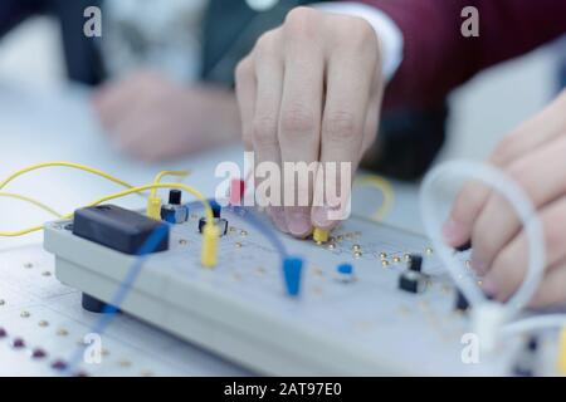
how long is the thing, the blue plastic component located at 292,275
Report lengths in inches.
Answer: At its longest, the blue plastic component located at 292,275 measures roughly 0.7in.
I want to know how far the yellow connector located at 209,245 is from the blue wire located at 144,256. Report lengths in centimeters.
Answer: The distance from the yellow connector located at 209,245 to the blue wire located at 144,256 is 3.4cm.
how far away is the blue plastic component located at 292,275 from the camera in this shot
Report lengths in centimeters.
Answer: The blue plastic component located at 292,275 lies at roughly 55.2cm from the camera.
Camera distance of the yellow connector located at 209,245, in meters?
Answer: In this image, the depth of the yellow connector located at 209,245 is roughly 0.579m.
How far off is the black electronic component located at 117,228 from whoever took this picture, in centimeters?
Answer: Relative to the camera, the black electronic component located at 117,228 sits at a depth of 58.6cm.
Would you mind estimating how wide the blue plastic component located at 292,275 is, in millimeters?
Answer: The blue plastic component located at 292,275 is approximately 8mm in width.
